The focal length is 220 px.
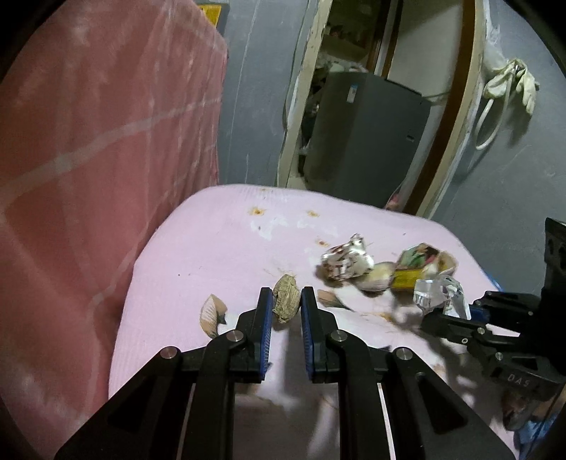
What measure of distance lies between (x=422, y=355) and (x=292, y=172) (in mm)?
1607

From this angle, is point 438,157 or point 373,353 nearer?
point 373,353

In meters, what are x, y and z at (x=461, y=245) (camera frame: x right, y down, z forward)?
(0.318, 0.012, 0.293)

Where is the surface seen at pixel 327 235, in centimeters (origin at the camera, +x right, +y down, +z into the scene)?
(4.6, -0.4, 22.9)

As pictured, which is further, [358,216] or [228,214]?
[358,216]

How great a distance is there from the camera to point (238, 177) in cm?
66.7

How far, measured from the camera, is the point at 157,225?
0.228m

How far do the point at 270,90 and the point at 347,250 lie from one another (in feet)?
1.816

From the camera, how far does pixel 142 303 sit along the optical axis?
125mm

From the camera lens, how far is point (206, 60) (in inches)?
9.04

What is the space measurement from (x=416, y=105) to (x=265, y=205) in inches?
48.41

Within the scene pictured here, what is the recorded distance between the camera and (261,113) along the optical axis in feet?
1.800

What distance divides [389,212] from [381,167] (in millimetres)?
944

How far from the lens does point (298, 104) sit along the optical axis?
1.817 ft

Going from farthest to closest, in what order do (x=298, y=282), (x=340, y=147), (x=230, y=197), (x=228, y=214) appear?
(x=340, y=147), (x=230, y=197), (x=228, y=214), (x=298, y=282)

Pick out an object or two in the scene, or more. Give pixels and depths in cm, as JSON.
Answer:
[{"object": "pink flowered cushion", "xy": [219, 248], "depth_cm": 17.6}, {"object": "small tan crumpled scrap", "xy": [285, 303], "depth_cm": 11.3}, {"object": "grey cabinet", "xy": [364, 142], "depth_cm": 99.7}]

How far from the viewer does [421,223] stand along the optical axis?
326 millimetres

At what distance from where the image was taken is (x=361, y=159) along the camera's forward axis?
1.062 meters
